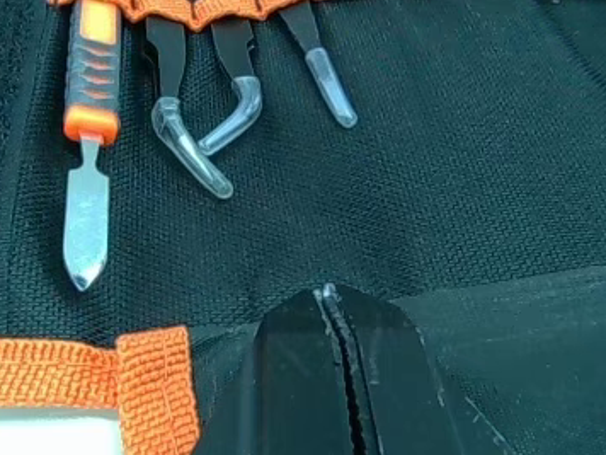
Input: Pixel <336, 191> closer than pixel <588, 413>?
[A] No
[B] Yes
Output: A
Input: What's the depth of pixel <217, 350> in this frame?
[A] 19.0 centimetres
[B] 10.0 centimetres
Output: B
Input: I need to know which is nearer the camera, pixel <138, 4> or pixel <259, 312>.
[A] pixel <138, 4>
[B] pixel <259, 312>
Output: B
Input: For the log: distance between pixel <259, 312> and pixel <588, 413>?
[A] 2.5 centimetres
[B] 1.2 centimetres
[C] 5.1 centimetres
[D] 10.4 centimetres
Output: C
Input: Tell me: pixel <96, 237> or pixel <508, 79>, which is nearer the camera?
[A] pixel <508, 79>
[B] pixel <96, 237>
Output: B
